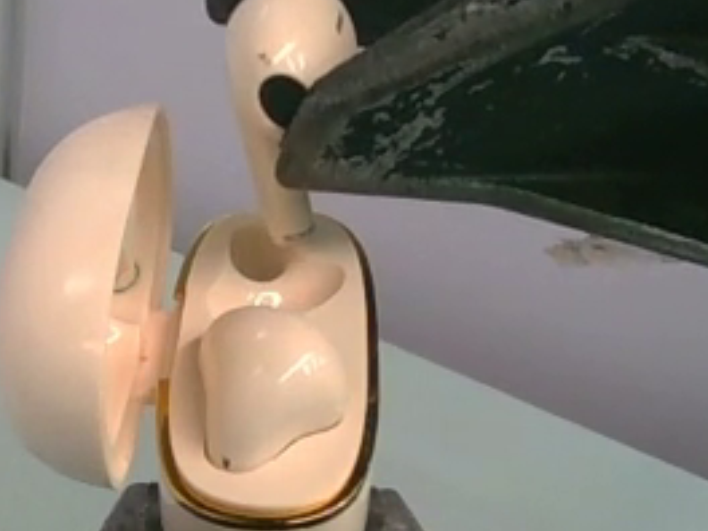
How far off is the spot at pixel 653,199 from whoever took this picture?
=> Its depth is about 14.0 cm.
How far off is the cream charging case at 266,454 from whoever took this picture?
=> Its depth is about 11.2 cm.
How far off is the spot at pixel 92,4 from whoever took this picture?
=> Its depth is about 90.2 cm.
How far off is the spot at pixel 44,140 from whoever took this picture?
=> Its depth is about 96.9 cm.
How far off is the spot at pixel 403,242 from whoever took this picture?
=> Its depth is about 84.0 cm.
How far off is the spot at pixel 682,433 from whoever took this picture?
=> Its depth is about 79.0 cm.
